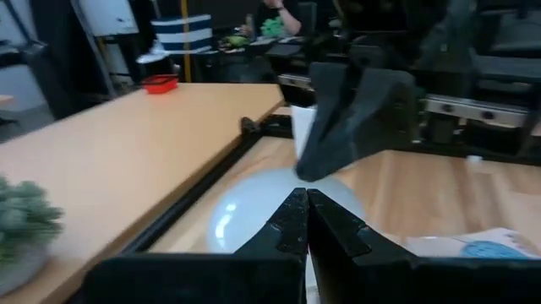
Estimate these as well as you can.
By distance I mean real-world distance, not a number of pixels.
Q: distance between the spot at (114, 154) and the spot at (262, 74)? 165.3 cm
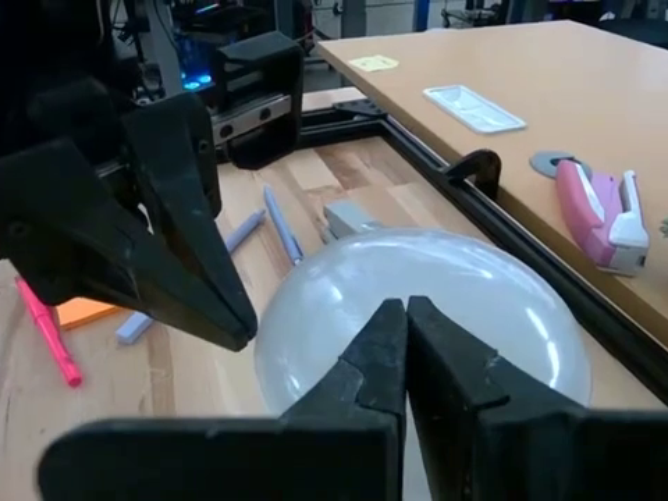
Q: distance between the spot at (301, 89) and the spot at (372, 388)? 16.3 cm
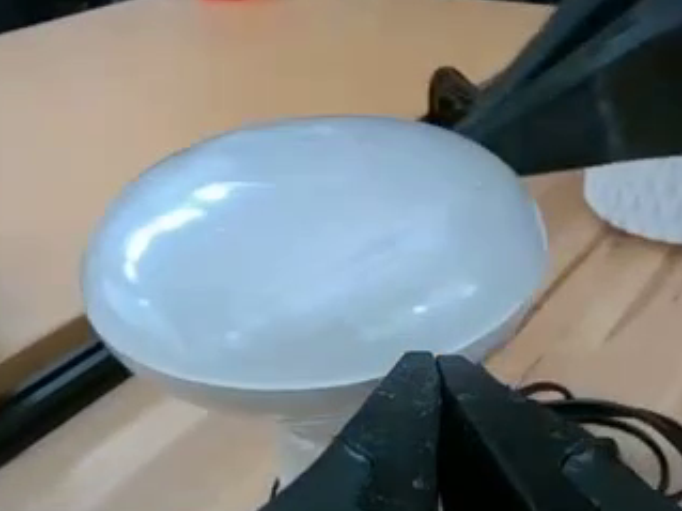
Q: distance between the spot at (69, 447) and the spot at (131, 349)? 22.6 cm
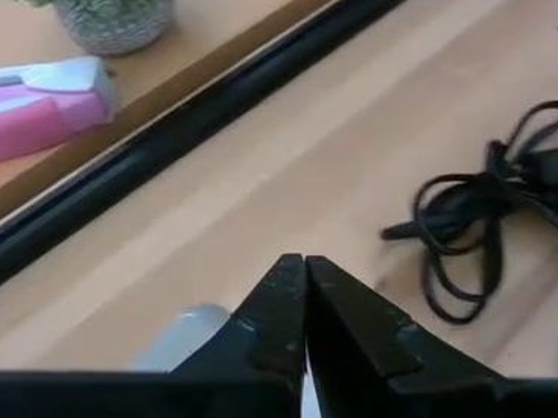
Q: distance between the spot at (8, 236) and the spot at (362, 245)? 18.9 cm
